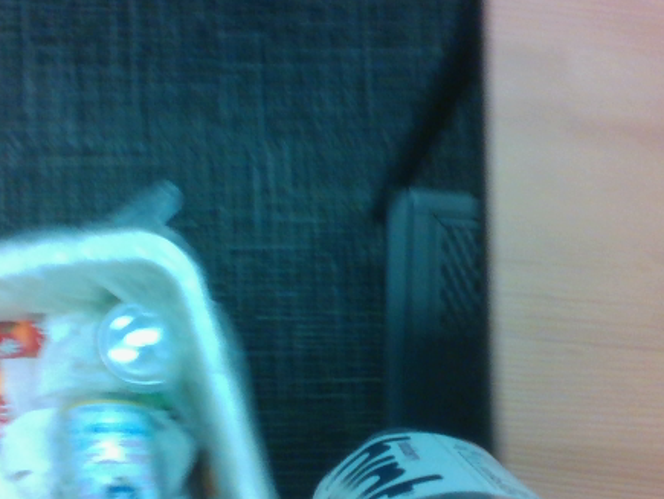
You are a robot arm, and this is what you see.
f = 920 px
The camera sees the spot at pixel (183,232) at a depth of 91.0 centimetres.
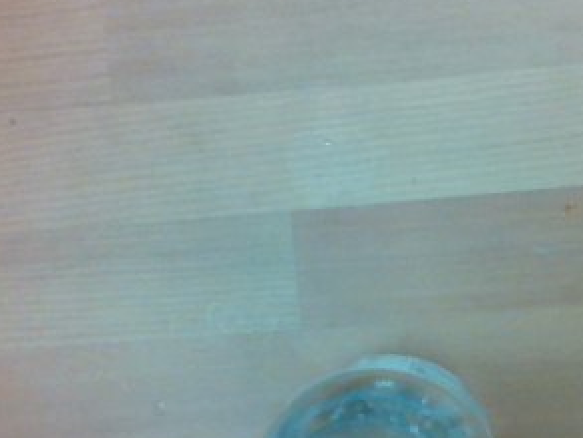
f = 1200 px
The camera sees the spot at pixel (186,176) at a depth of 45.0 centimetres.
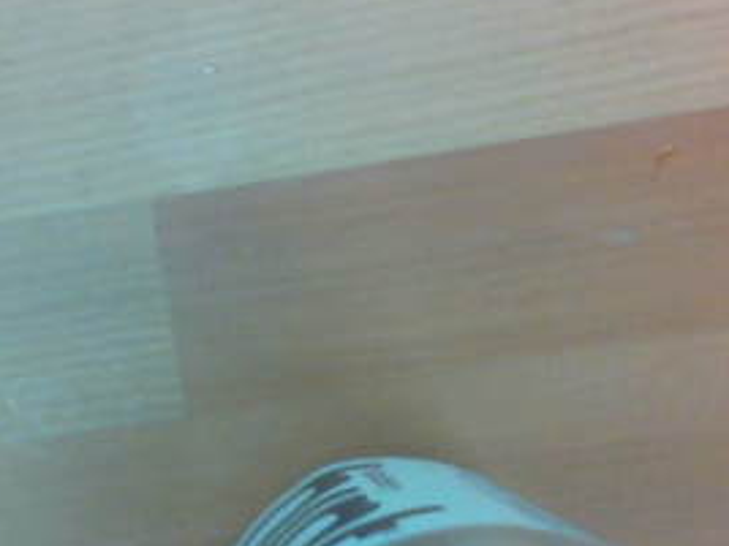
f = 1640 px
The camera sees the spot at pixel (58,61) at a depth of 32.6 centimetres.
